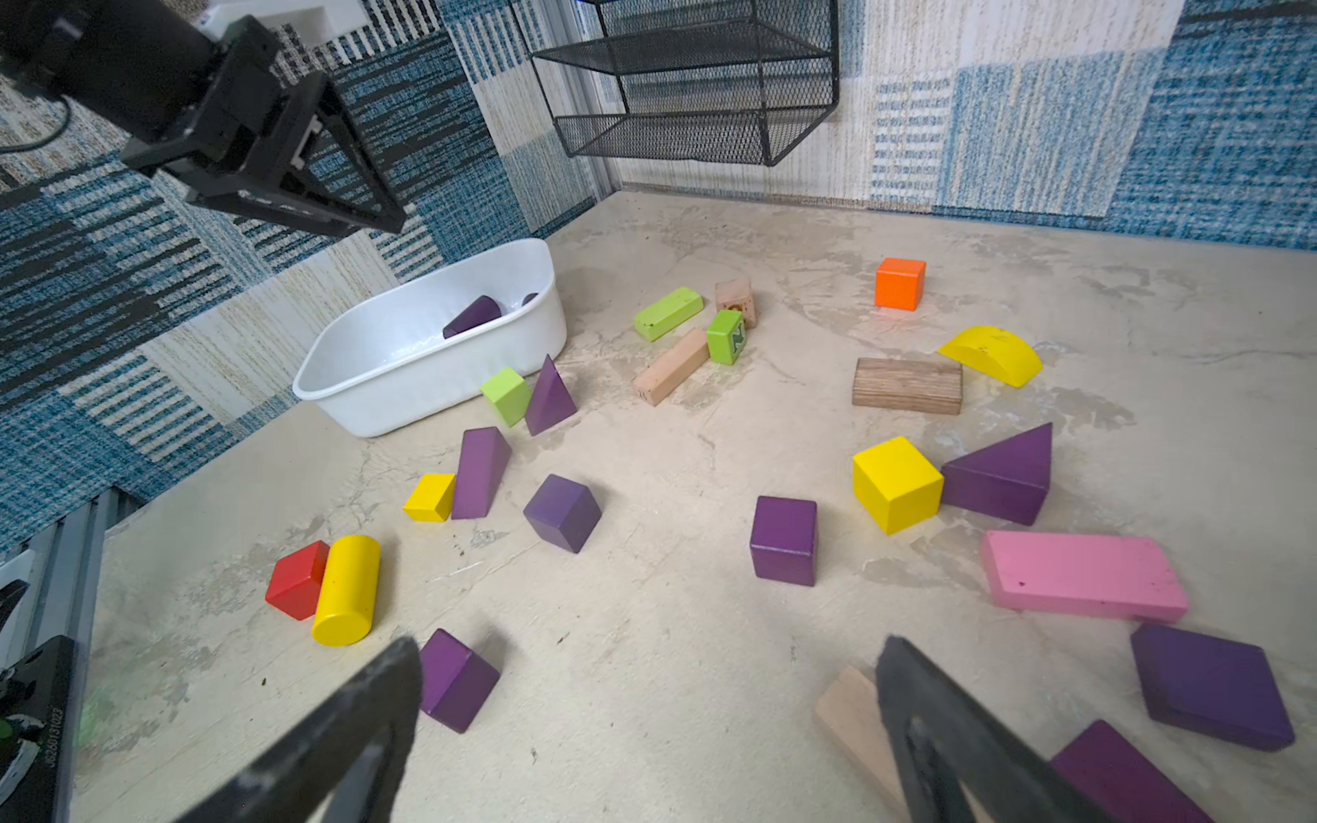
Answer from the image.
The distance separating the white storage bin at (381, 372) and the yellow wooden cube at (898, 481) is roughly 37.8 cm.
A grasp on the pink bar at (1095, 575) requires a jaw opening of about 3.2 cm.
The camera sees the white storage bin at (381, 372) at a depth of 37.7 cm.
